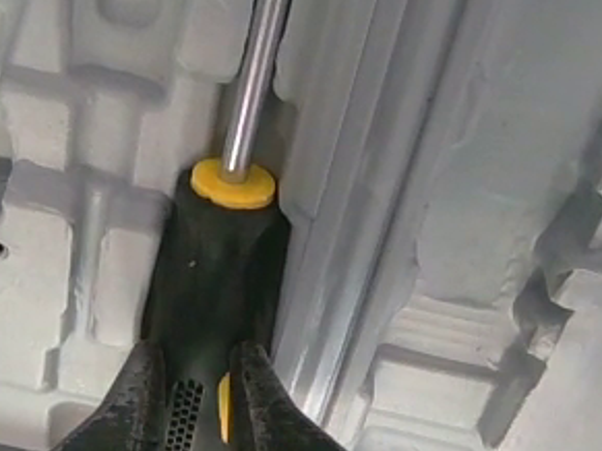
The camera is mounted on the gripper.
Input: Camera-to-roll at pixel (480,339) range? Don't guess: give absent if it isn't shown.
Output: absent
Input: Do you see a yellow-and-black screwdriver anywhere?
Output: Yes
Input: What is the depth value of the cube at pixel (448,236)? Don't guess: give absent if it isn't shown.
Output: absent
